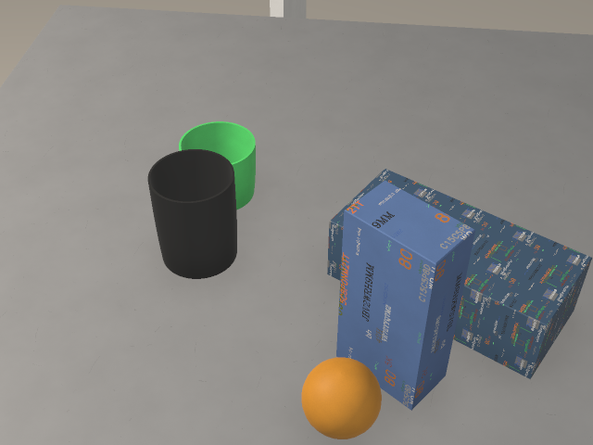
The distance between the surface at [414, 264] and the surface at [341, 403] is 0.128 m.
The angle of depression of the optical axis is 42°.
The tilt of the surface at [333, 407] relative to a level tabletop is 51°.
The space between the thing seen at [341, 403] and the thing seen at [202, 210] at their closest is 0.174 m.
